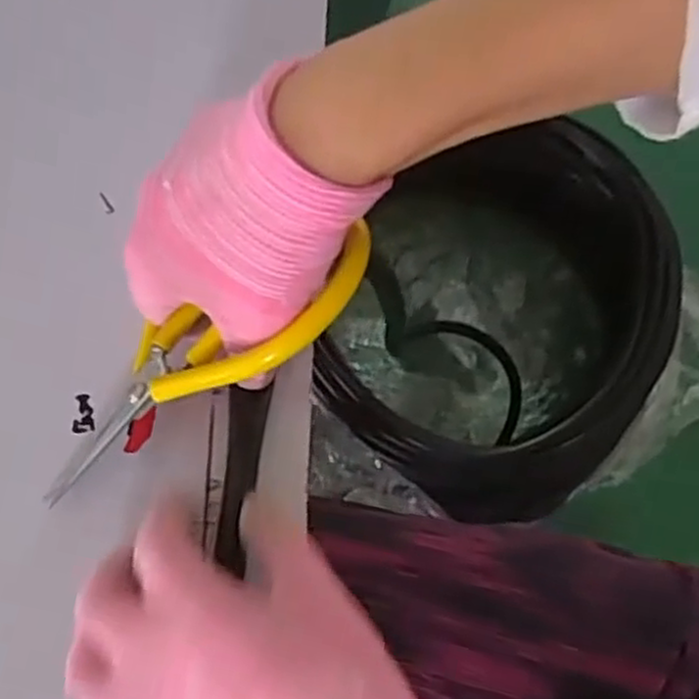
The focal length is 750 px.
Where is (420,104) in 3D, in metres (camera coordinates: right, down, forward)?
(0.019, -0.072, 0.253)

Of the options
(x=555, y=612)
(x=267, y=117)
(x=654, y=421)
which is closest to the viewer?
(x=267, y=117)

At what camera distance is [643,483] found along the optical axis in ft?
3.761

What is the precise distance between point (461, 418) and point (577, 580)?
0.681m

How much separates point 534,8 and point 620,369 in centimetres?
80.3

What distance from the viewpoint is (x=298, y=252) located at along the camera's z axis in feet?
0.850

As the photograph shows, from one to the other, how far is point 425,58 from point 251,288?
0.087m

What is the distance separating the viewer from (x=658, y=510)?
44.55 inches

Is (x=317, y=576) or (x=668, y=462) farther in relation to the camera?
(x=668, y=462)

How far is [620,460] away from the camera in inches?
41.10

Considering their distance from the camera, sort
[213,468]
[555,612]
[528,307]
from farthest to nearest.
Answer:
[528,307] → [555,612] → [213,468]

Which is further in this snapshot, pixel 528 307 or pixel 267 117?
pixel 528 307

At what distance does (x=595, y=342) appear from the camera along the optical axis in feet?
3.946

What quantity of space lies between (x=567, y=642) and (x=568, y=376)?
79.7 centimetres

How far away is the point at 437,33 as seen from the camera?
0.834ft

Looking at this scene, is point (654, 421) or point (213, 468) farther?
point (654, 421)

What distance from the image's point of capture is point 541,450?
977mm

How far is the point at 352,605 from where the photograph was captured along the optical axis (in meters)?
0.265

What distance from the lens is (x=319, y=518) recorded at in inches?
16.33

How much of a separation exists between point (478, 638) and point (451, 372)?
742 mm

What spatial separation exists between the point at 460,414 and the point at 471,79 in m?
0.868

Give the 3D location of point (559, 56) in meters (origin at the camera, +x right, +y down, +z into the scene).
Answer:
(0.059, -0.083, 0.257)

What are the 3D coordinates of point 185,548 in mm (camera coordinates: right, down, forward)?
(-59, 73, 260)
